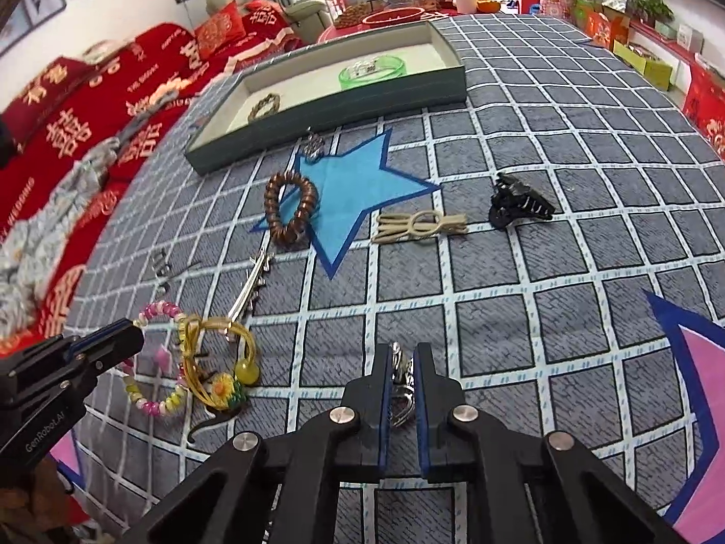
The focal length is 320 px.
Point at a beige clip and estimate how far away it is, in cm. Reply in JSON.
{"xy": [421, 227], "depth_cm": 17.6}
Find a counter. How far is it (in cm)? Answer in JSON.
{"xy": [510, 284], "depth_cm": 15.0}
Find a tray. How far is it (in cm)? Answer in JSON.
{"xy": [326, 103], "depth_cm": 23.7}
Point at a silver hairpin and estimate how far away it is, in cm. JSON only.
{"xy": [252, 284], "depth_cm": 17.8}
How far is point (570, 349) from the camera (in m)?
0.13
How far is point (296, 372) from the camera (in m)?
0.15
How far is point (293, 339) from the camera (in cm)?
15.9
